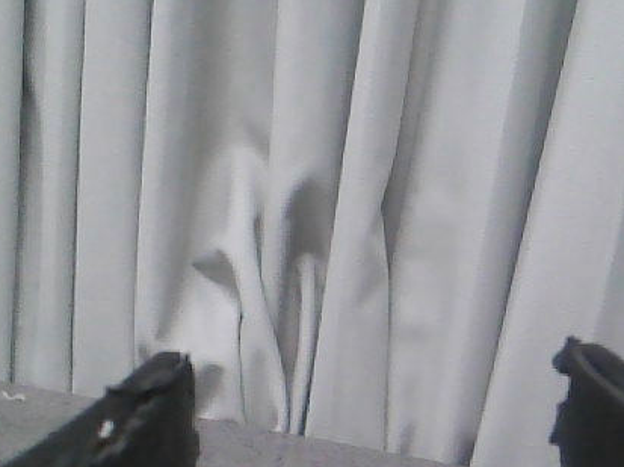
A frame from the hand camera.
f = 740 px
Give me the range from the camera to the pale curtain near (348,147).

approximately 65.3 cm

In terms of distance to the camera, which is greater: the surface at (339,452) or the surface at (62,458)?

the surface at (339,452)

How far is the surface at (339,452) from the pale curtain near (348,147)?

approximately 28.5 cm

